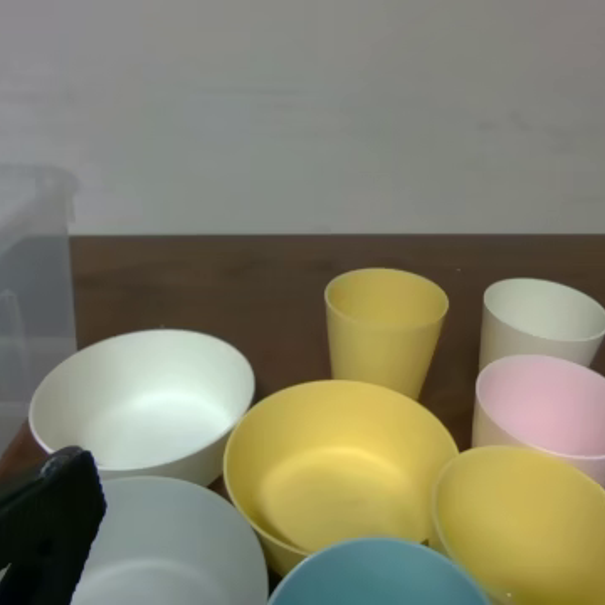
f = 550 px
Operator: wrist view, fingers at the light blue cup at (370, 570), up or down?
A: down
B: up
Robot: A: down
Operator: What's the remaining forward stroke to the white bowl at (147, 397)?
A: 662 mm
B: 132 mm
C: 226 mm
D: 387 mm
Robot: C: 226 mm
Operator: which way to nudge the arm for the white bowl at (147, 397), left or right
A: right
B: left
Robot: B: left
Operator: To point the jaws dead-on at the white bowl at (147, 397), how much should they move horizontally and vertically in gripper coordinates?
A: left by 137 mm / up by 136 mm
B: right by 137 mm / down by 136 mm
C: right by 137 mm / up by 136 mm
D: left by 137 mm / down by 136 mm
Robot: D: left by 137 mm / down by 136 mm
